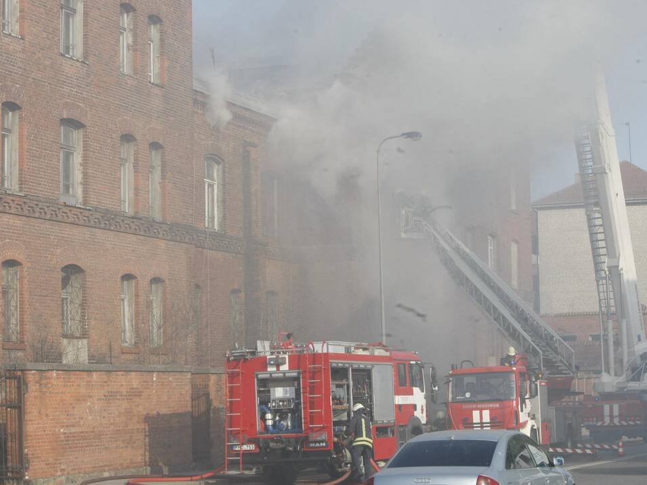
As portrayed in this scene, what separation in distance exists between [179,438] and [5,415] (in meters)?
5.12

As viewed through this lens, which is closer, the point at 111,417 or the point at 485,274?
the point at 111,417

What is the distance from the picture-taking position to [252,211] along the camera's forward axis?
37410mm

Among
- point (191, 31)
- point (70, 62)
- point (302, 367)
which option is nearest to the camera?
point (302, 367)

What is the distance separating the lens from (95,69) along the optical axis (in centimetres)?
2893

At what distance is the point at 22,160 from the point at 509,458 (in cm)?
1819

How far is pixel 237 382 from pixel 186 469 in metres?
4.43

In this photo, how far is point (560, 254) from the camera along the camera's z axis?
7671cm

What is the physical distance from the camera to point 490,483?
419 inches

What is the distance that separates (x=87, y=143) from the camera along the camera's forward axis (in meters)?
28.5

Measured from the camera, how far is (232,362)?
20.1 m

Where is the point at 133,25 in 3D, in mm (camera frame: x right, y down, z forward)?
(-5616, -6434, 31029)

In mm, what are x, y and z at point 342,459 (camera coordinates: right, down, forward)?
(348, 3932, 19068)

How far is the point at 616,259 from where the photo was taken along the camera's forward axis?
36.9m

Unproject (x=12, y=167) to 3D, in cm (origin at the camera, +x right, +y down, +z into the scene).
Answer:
(-780, -188, 2625)

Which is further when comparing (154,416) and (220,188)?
(220,188)

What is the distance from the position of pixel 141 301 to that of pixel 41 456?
11.5 meters

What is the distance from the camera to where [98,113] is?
29.1 metres

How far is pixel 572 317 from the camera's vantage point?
70.0 meters

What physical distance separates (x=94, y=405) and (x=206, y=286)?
13613 millimetres

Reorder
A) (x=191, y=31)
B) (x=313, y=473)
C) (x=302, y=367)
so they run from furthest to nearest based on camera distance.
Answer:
1. (x=191, y=31)
2. (x=313, y=473)
3. (x=302, y=367)

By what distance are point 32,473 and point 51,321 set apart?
8.30 meters
